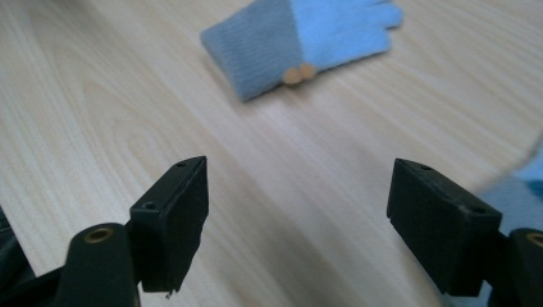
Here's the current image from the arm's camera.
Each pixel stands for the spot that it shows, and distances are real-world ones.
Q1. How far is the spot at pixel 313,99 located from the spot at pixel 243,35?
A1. about 5.6 centimeters

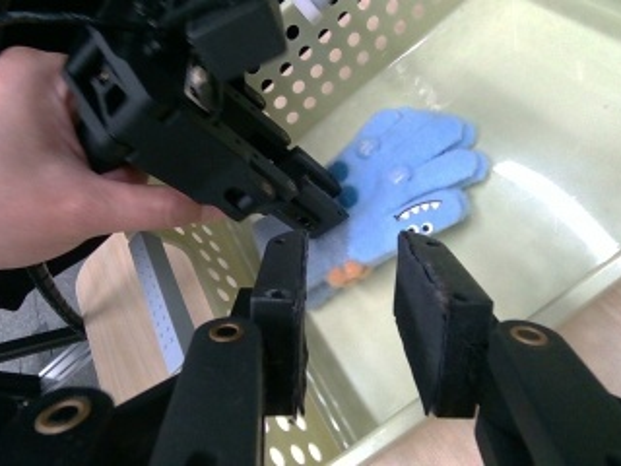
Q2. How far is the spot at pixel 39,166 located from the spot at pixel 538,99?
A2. about 24.7 centimeters

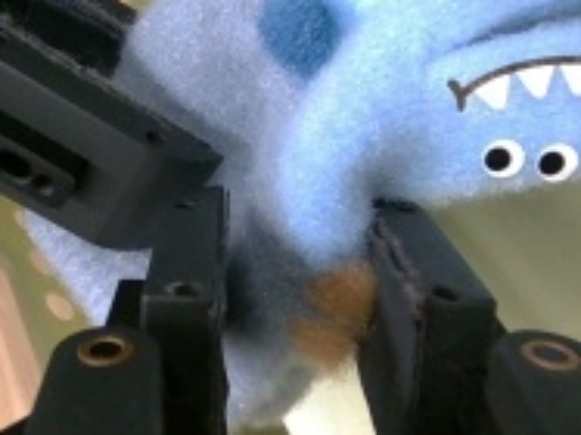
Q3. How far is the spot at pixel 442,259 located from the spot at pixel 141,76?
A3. about 6.4 centimeters

